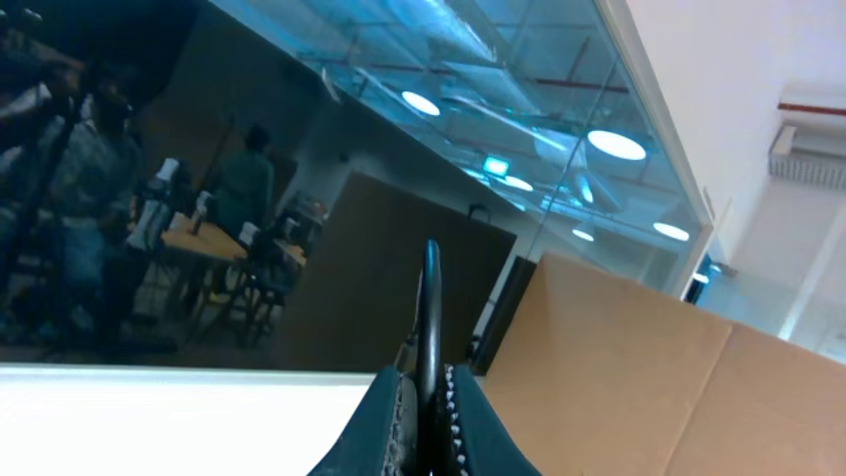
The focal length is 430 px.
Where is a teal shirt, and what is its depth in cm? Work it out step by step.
Position in the image: (242, 185)
Edges: (235, 236), (246, 150)
Size in the image = √((246 - 235)² + (236 - 150)²) = 87 px
Real size ≈ 11.1 cm
Depth = focal length · real size / size in the image = 430 · 11.1 / 87 = 54.9 cm
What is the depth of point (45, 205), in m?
0.407
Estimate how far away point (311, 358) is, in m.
0.720
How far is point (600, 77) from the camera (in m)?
1.211
